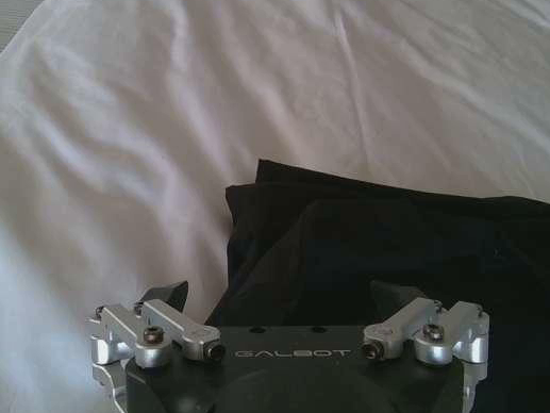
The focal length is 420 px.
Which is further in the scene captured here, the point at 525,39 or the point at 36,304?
the point at 525,39

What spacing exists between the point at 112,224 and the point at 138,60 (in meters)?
0.216

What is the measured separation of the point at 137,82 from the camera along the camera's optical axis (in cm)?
40.4

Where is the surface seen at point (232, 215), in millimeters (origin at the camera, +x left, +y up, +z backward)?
(32, -7, -310)

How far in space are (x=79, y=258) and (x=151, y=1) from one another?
0.390 metres

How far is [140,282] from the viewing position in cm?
26.9

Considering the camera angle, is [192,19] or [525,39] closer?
[192,19]

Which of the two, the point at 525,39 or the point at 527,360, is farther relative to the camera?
the point at 525,39

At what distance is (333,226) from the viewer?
0.285m

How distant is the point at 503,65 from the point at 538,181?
0.696 ft

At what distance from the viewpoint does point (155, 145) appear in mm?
354

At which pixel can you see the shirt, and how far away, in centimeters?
(415, 264), 28.5 centimeters

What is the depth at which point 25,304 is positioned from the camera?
0.792 ft

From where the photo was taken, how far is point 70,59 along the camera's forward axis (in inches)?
16.54

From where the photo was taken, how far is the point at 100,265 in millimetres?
269

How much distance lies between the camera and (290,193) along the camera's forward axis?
31.0cm

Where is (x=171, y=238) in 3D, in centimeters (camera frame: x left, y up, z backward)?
(7.4, -2.3, -29.8)

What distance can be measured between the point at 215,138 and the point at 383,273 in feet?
0.624
